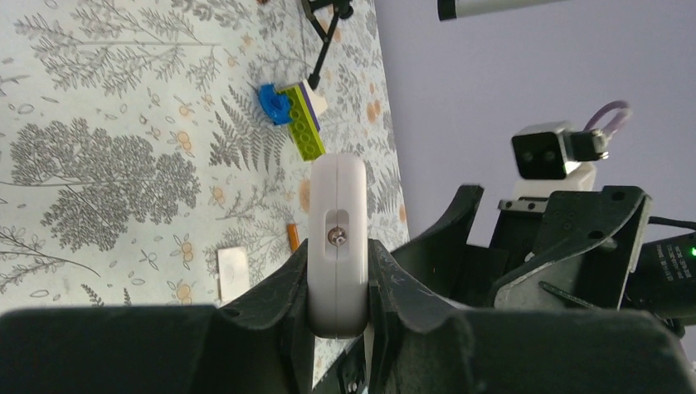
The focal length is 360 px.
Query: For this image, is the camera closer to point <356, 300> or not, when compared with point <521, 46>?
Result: yes
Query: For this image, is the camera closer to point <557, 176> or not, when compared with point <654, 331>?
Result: no
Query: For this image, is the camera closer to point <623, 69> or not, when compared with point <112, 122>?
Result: no
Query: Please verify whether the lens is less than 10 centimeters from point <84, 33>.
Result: no
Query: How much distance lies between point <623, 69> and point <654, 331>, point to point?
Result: The distance is about 77.5 centimeters.
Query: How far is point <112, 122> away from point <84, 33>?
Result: ~6.1 centimeters
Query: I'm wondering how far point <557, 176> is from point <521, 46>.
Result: About 51.1 centimeters, straight-line.
